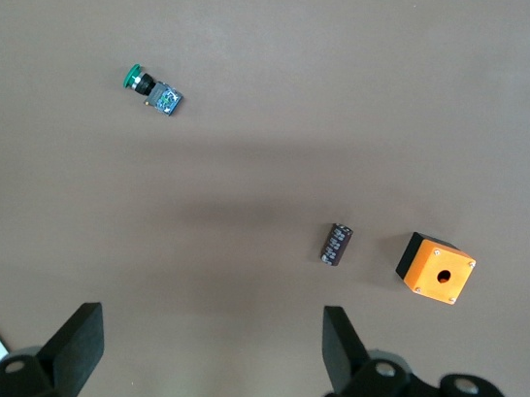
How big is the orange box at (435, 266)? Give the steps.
Actual size: about 8.7 cm
Endpoints: (422, 294), (447, 243)
Apparent size = sqrt((447 - 422)^2 + (294 - 243)^2) = 57 px
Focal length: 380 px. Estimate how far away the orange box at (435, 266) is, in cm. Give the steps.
Distance from the camera = focal length * actual size / apparent size = 380 * 8.7 / 57 = 58.0 cm
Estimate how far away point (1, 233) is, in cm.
59.0
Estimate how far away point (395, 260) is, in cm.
61.6
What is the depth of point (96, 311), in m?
0.148
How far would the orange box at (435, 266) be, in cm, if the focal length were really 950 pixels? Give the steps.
Distance from the camera = focal length * actual size / apparent size = 950 * 8.7 / 57 = 145.0 cm
